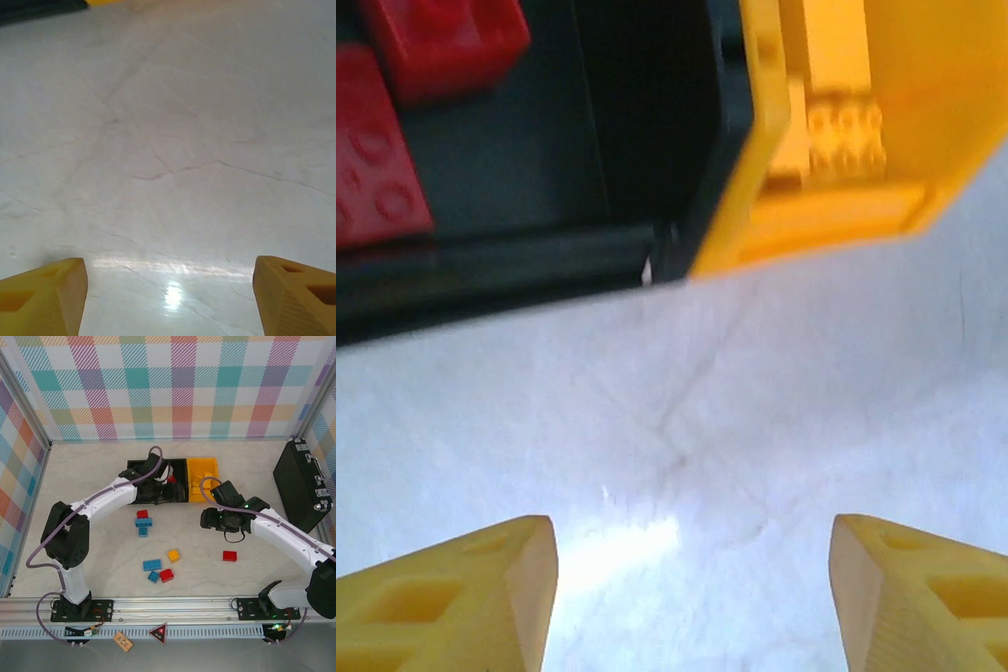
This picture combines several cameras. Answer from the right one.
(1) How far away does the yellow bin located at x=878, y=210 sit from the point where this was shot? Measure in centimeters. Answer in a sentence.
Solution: The yellow bin located at x=878, y=210 has a depth from the camera of 20.8 cm.
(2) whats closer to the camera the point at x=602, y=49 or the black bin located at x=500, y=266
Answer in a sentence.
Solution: Comparing the point at x=602, y=49 and the black bin located at x=500, y=266, the smaller distance from the camera belongs to the black bin located at x=500, y=266.
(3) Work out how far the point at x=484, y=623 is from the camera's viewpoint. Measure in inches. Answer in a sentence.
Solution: The range from the camera to the point at x=484, y=623 is 2.5 in.
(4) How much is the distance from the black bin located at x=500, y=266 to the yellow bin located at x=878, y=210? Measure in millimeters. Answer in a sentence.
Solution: The real-world distance between the black bin located at x=500, y=266 and the yellow bin located at x=878, y=210 is approximately 143 mm.
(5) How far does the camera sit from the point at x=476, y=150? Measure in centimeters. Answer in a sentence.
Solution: In camera coordinates, the point at x=476, y=150 has a depth of 17.6 cm.
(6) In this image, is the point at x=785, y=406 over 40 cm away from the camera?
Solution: no
